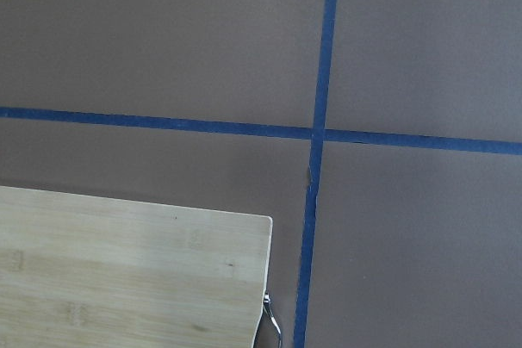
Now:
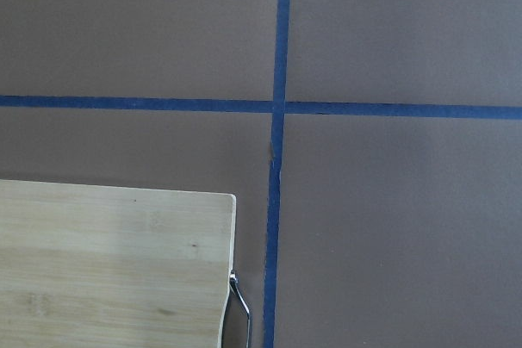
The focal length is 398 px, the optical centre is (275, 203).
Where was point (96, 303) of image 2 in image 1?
[132, 316]
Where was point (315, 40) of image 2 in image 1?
[357, 72]
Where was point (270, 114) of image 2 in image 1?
[309, 141]
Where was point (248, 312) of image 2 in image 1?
[279, 332]
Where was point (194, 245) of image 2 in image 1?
[230, 264]
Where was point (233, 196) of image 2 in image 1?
[271, 219]
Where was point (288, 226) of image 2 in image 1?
[322, 251]
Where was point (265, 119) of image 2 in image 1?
[305, 145]
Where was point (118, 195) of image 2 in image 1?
[159, 212]
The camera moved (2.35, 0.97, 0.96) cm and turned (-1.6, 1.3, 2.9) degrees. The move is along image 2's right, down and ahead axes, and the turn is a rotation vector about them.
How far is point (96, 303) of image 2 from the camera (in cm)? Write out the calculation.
Same point in image 1: (132, 316)
Lens distortion: small
Without the rotation = (132, 316) rotated by (1.6, -1.3, -2.9) degrees = (129, 312)
Shift in x = 129 - 96 = 33 px
Pixels from centre = 129 - 275 = -146 px
Depth = (focal length · move right - pixels from centre · move ahead) / shift = (398 · 2.35 - (-146) · 0.96) / 33 = (935.3 - (-140.16)) / 33 = 1075.46 / 33 = 32.6 cm
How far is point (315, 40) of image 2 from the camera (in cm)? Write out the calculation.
Same point in image 1: (357, 72)
Lens distortion: small
Without the rotation = (357, 72) rotated by (1.6, -1.3, -2.9) degrees = (341, 56)
Shift in x = 341 - 315 = 26 px
Pixels from centre = 341 - 275 = 66 px
Depth = (focal length · move right - pixels from centre · move ahead) / shift = (398 · 2.35 - 66 · 0.96) / 26 = (935.3 - 63.36) / 26 = 871.94 / 26 = 33.5 cm
